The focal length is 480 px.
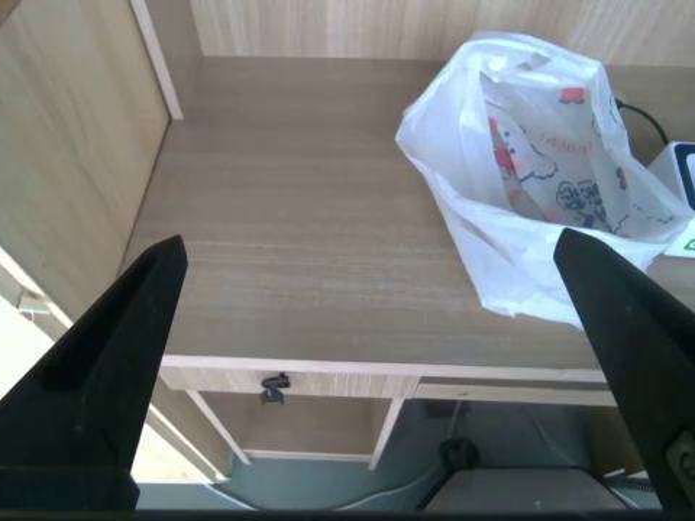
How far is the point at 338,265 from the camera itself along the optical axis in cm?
50.8

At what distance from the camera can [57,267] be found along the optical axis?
0.384 m

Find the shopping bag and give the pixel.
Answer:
(535,159)

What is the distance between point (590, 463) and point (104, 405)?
4.002ft

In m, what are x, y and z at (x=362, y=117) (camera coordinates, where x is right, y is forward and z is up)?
(0.019, 0.645, 0.186)

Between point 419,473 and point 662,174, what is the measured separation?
77.8cm

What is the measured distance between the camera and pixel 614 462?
1022 mm

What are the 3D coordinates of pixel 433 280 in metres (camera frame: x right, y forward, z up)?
(0.088, 0.505, -0.021)

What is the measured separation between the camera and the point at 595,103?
0.554 metres

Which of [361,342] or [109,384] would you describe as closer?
[109,384]

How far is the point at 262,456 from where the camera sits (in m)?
1.029

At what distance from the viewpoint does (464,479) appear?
104.1 centimetres

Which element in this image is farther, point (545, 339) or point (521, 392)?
point (521, 392)

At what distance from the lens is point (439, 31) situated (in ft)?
2.234

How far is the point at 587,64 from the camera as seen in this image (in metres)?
0.555

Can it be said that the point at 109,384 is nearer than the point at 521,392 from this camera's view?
Yes

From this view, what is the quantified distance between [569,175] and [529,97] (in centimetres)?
10.7

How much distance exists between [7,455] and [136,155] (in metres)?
0.520
